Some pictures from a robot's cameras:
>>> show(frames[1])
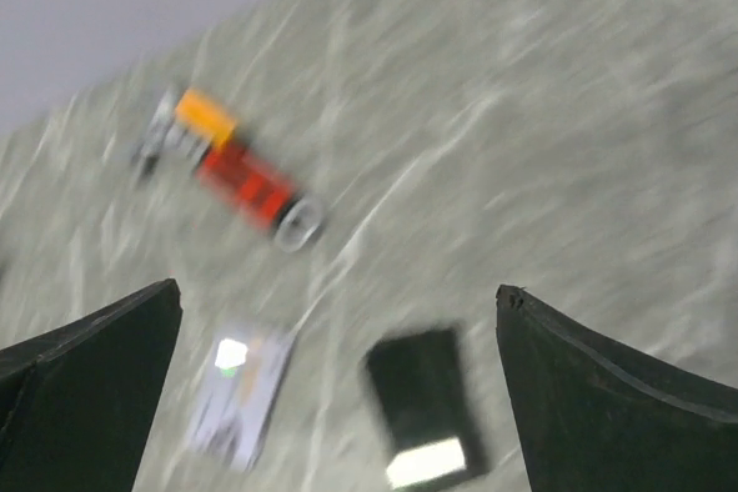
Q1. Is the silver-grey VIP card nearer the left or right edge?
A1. left

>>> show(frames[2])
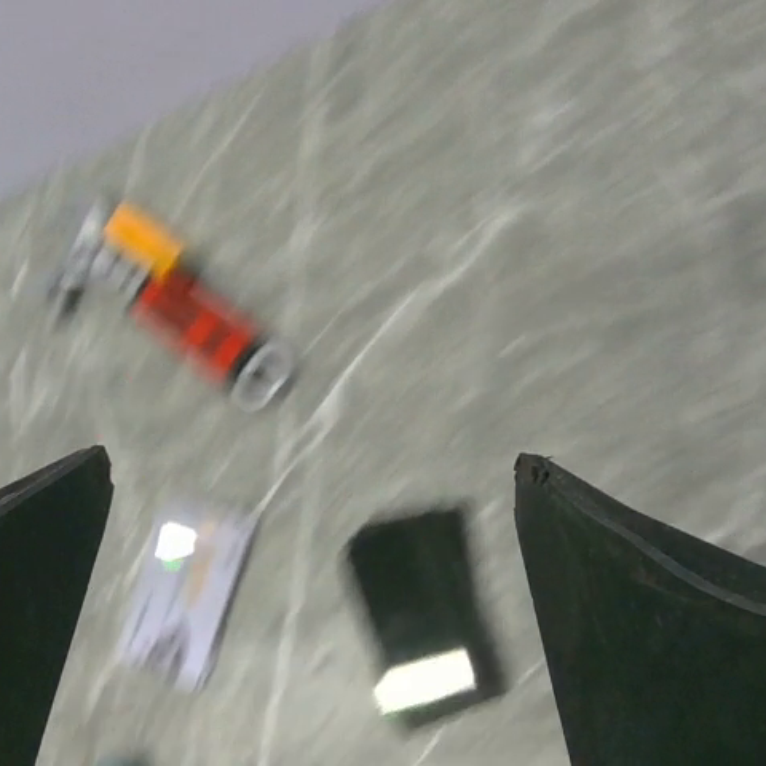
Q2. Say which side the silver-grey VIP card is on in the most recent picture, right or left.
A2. left

